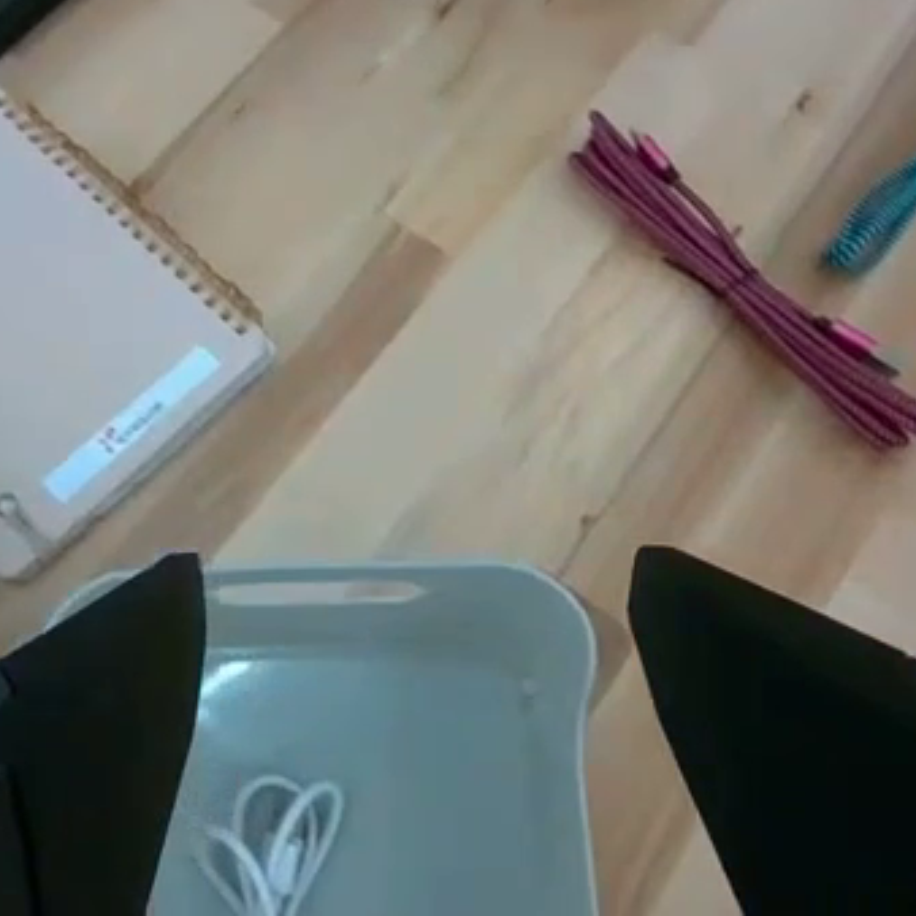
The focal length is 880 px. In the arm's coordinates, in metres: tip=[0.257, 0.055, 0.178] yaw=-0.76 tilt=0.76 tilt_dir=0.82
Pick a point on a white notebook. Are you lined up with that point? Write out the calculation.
White notebook: at (31, 337)
Going straight down, the gripper lands at: (378, 729)
Offset right in the picture ≈ -0.132 m
Offset up in the picture ≈ 0.145 m
Picture right, in the arm's axes = (cos(yaw), sin(yaw)) = (cos(-0.76), sin(-0.76)) = (0.725, -0.689)
Picture up, in the arm's axes = (-sin(yaw), cos(yaw)) = (0.689, 0.725)
Move = offset right × picture right + offset up × picture up = -0.132 × (0.725, -0.689) + 0.145 × (0.689, 0.725) = (0.004, 0.196) m
Goal = tip + move = (0.257, 0.055) + (0.004, 0.196) = (0.261, 0.251) m
Distance to move = √(0.004² + 0.196²) = 0.196 m
Lined up (within 0.02 m)? 0.196 ≥ 0.02, so no
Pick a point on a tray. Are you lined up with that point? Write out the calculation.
Tray: at (397, 676)
Going straight down, the gripper lands at: (378, 729)
Offset right in the picture ≈ 0.006 m
Offset up in the picture ≈ 0.017 m
Picture right, in the arm's axes = (cos(yaw), sin(yaw)) = (cos(-0.76), sin(-0.76)) = (0.725, -0.689)
Picture up, in the arm's axes = (-sin(yaw), cos(yaw)) = (0.689, 0.725)
Move = offset right × picture right + offset up × picture up = 0.006 × (0.725, -0.689) + 0.017 × (0.689, 0.725) = (0.016, 0.008) m
Goal = tip + move = (0.257, 0.055) + (0.016, 0.008) = (0.273, 0.063) m
Distance to move = √(0.016² + 0.008²) = 0.018 m
Lined up (within 0.02 m)? 0.018 < 0.02, so yes
